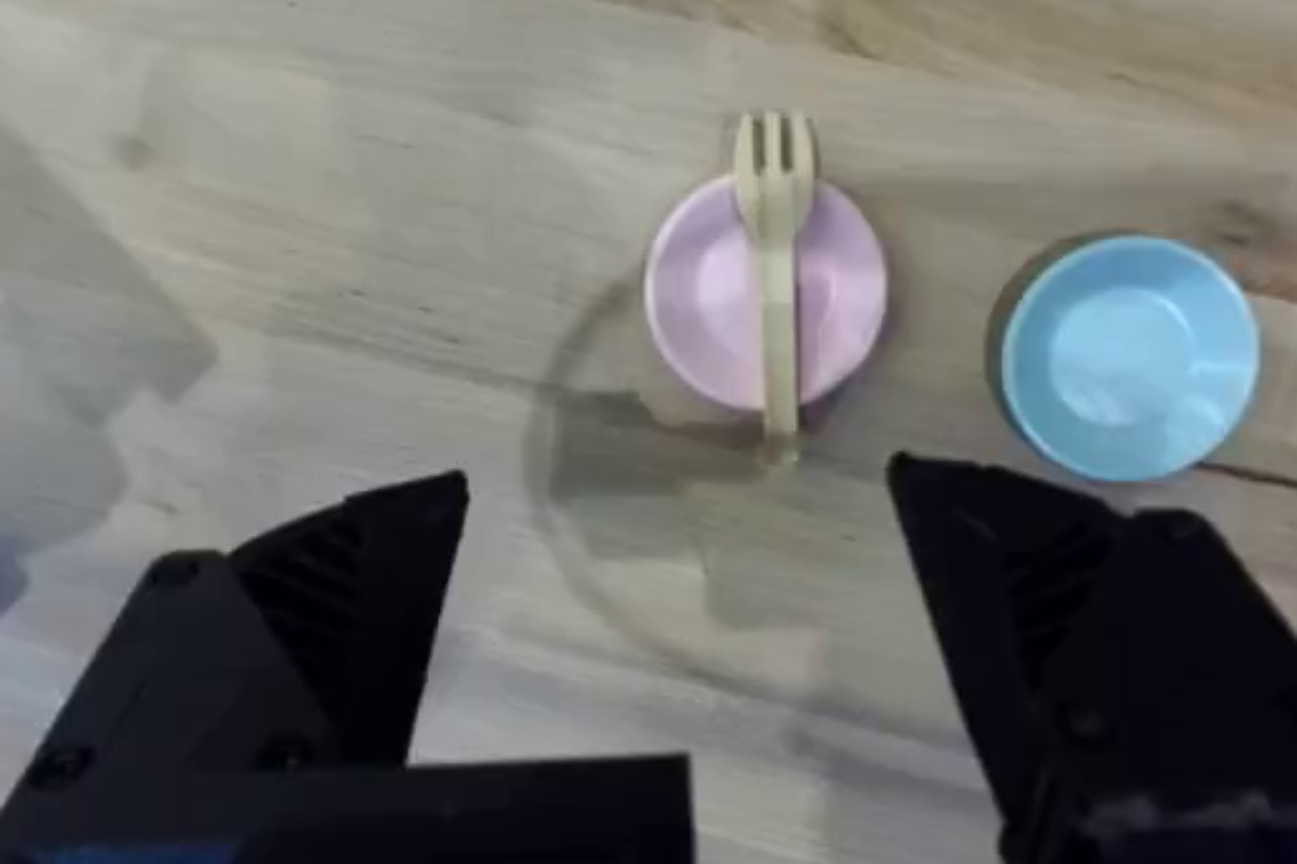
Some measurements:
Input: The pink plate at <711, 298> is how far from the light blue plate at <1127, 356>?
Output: Roughly 137 millimetres.
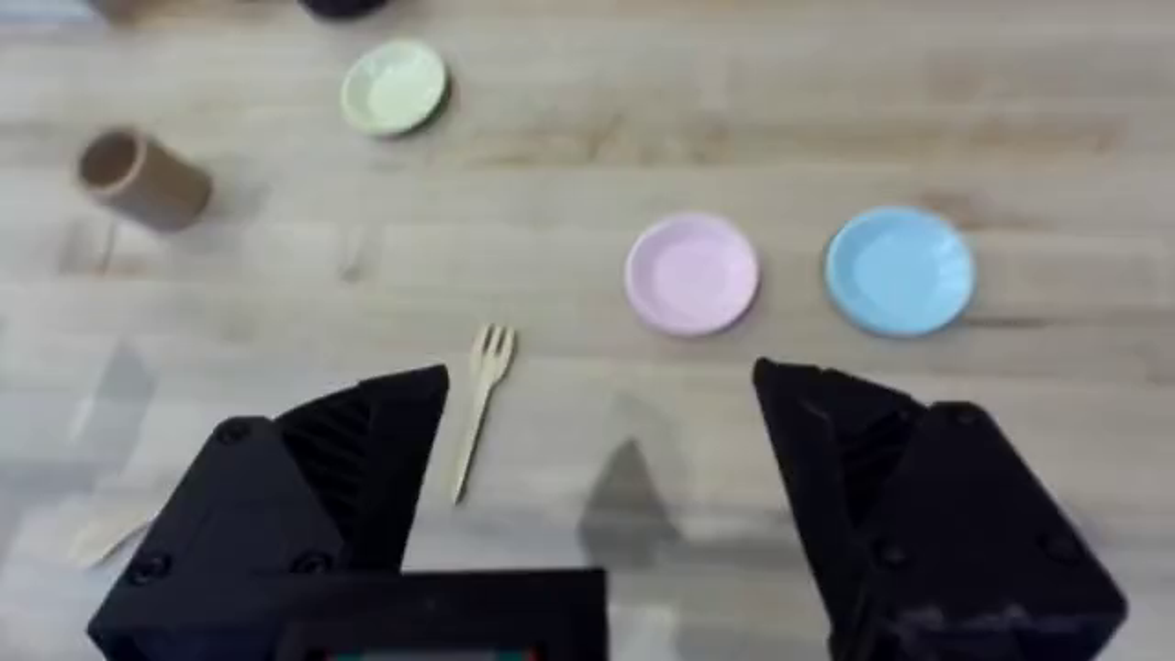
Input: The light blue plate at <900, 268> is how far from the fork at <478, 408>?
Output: Roughly 263 millimetres.
